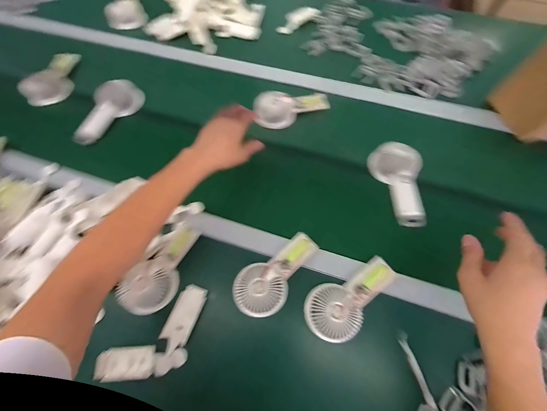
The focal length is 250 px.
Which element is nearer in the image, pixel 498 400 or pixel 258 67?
pixel 498 400

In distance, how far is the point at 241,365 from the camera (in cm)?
54.2

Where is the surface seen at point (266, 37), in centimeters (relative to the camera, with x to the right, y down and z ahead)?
(-2.1, -49.2, 72.5)

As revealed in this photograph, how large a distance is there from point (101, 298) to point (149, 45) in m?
1.184

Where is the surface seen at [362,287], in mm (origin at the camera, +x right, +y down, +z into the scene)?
(151, 138, 417)

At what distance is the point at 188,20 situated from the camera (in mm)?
715

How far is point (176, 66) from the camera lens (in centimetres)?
78.9

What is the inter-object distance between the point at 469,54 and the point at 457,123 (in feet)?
0.636

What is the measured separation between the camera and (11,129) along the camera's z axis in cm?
93.3

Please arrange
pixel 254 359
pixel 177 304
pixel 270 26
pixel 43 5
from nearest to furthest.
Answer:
pixel 177 304, pixel 254 359, pixel 270 26, pixel 43 5

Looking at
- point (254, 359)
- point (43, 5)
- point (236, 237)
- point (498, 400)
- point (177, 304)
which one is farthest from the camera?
point (43, 5)

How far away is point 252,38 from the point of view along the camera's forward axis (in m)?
0.718

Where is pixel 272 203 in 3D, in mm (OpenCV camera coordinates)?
(-3, -4, 603)

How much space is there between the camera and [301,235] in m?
0.455

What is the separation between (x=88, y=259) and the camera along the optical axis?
308 mm

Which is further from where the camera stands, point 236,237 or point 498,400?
point 236,237

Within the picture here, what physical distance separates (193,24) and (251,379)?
0.935m

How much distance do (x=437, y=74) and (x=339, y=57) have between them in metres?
0.252

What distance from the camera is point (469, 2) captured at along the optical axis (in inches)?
57.66

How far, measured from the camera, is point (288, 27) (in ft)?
2.407

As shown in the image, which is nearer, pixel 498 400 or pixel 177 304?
pixel 498 400

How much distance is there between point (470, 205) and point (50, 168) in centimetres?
95.9

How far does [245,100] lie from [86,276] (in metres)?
0.544
